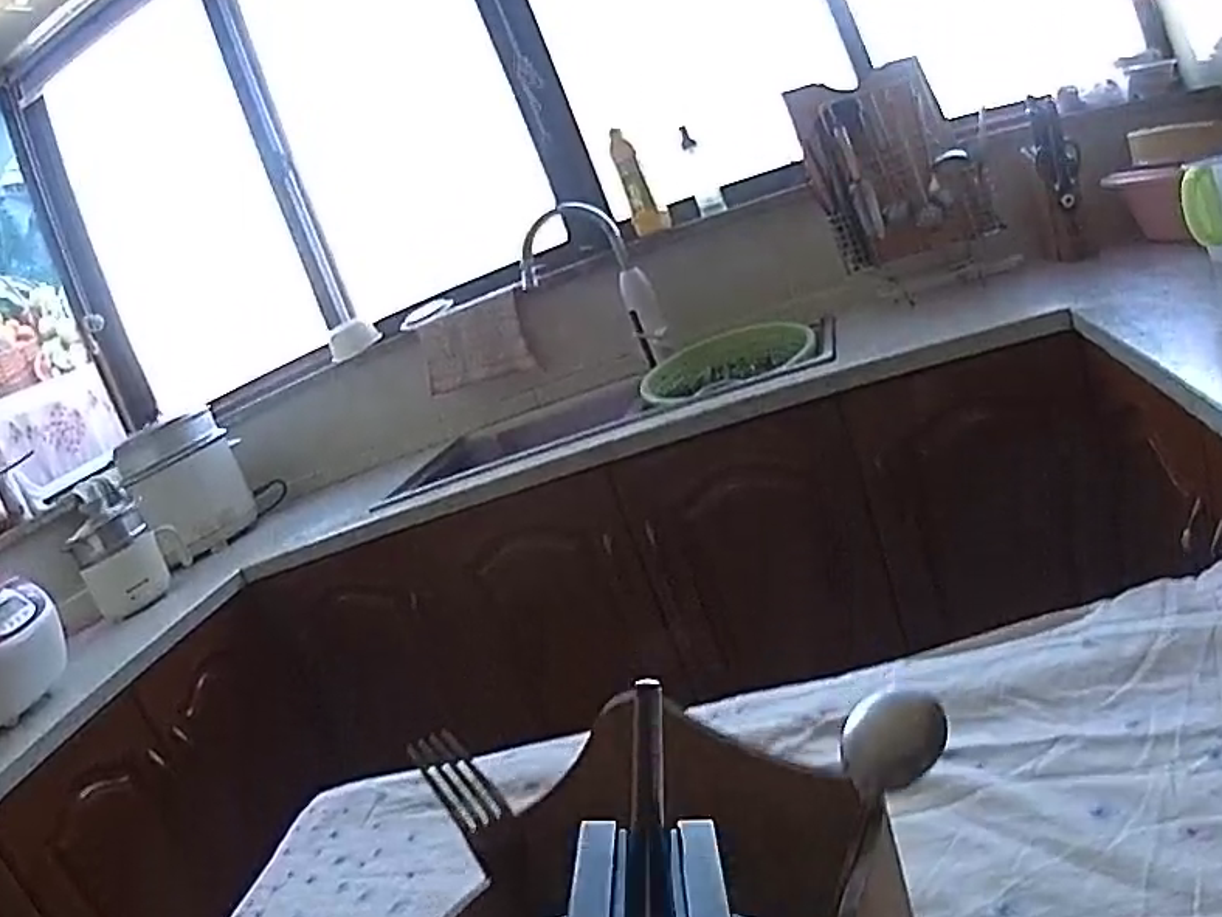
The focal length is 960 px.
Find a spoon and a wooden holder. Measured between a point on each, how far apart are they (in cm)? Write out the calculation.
Spoon: pixel (895, 739), depth ≈ 28.7 cm
Wooden holder: pixel (769, 795), depth ≈ 30.2 cm
Difference across the image ≈ 4.2 cm
Depth difference = 30.2 − 28.7 = 1.5 cm
Distance = √(difference across the image² + depth difference²) = √(4.2² + 1.5²) = 4.5 cm
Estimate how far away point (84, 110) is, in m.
2.037
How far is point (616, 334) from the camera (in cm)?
185.5
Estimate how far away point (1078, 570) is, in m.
1.326
